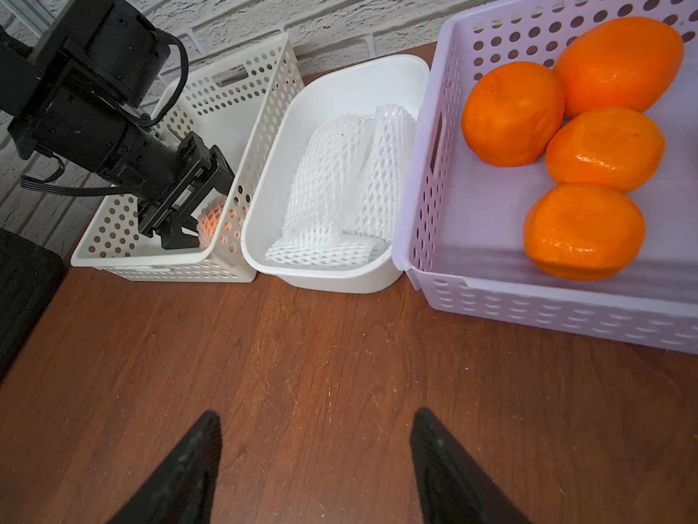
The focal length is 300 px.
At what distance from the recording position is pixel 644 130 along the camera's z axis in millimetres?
222

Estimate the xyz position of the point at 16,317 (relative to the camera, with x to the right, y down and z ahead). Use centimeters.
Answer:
(-54.1, 8.5, 43.2)

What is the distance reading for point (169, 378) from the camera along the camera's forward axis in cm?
32.1

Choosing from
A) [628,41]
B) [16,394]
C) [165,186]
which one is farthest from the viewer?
[16,394]

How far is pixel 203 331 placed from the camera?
33.4 cm

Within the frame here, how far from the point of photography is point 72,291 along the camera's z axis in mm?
461

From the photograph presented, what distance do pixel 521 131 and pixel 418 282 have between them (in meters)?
0.141

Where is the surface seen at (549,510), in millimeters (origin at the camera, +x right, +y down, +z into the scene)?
(114, 133, 189)

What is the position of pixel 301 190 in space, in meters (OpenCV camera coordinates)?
(-0.056, -0.075, 0.331)

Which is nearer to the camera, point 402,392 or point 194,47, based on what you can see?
point 402,392

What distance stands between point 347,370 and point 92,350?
377 millimetres

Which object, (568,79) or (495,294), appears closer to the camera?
(495,294)

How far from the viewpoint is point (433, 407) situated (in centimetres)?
22.9

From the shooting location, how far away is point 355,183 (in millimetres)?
280

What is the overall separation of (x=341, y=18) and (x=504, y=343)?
45.8cm

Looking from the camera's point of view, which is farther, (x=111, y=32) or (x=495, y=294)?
(x=111, y=32)

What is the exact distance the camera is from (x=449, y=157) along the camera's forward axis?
0.950 feet

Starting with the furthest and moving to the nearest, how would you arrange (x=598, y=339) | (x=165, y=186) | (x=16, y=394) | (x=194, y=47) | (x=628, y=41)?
(x=194, y=47), (x=16, y=394), (x=165, y=186), (x=628, y=41), (x=598, y=339)

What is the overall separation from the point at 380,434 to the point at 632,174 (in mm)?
241

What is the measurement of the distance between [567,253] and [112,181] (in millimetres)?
377

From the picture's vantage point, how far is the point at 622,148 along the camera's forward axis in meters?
0.221

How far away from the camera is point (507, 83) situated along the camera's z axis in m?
0.244

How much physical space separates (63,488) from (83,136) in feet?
1.165
